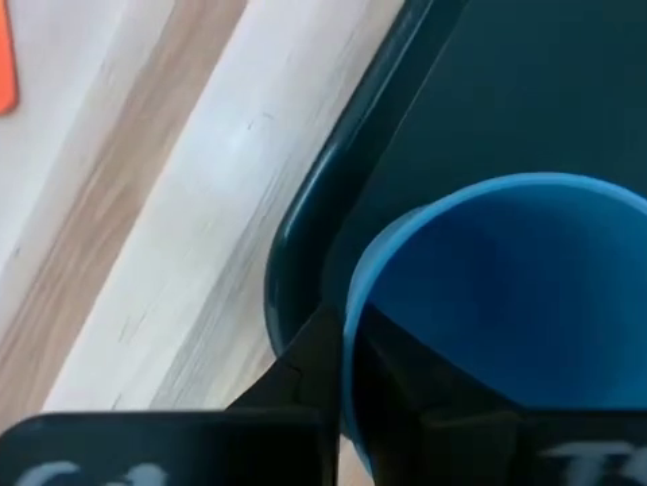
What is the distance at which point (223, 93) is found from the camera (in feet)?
0.594

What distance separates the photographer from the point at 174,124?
7.16 inches

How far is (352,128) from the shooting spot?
0.164 metres

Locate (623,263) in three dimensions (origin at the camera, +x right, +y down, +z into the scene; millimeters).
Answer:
(74, 5, 110)

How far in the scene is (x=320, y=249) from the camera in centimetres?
17.8

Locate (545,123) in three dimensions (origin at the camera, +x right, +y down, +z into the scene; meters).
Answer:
(0.091, -0.049, 0.183)

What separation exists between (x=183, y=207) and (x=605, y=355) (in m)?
0.158

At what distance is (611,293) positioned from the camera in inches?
4.59

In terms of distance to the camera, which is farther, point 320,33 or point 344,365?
point 320,33

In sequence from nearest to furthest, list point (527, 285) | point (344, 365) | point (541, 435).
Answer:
point (541, 435) < point (344, 365) < point (527, 285)

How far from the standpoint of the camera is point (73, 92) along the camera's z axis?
0.590 ft

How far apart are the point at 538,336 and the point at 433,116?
0.094 m

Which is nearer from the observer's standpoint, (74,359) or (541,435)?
(541,435)

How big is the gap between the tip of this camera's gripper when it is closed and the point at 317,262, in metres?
0.071

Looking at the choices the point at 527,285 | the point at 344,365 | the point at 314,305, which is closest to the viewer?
the point at 344,365

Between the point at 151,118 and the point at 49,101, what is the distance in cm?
4.5

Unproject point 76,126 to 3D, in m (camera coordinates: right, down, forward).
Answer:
(-0.106, -0.050, 0.181)

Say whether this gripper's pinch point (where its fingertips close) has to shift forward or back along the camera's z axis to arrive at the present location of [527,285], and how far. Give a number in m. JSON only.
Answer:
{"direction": "forward", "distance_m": 0.038}

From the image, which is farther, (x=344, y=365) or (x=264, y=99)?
(x=264, y=99)

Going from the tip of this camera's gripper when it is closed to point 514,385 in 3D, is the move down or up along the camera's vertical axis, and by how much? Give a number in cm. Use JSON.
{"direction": "down", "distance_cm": 2.4}

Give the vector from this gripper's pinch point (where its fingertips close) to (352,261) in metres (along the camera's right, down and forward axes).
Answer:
(0.007, -0.013, 0.077)

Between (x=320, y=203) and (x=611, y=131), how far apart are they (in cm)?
12.4

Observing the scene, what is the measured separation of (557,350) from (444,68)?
11.5cm

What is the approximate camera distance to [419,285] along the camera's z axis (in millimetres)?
173

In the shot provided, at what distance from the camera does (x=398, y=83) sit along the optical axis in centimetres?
17.0

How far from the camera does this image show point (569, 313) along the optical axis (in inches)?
5.15

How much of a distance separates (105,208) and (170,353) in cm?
7.0
